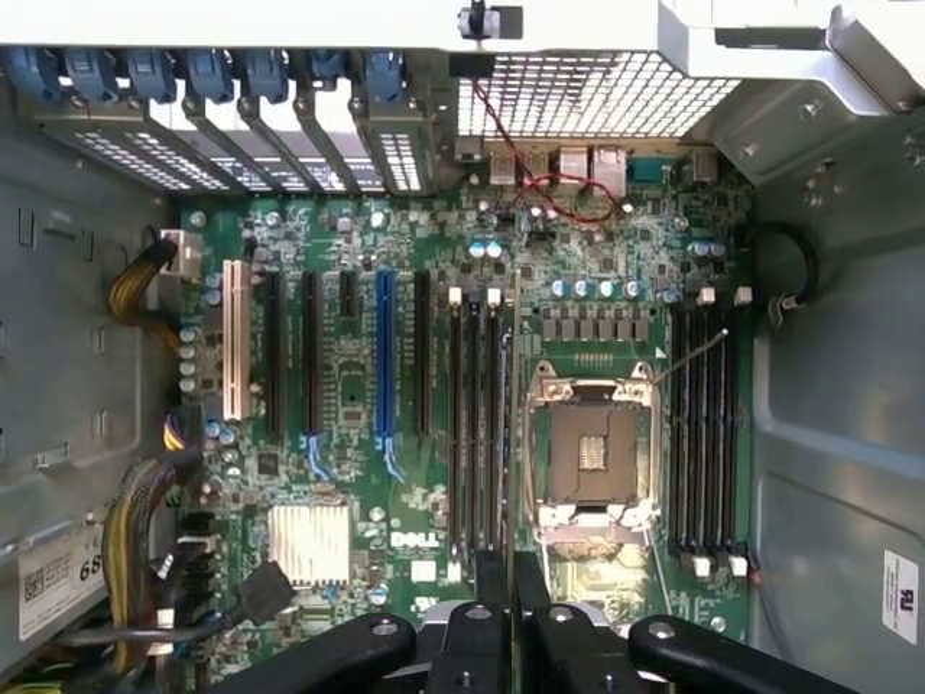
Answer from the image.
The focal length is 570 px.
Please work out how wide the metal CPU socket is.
4.9 centimeters.
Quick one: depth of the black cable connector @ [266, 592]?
27.2 centimeters.
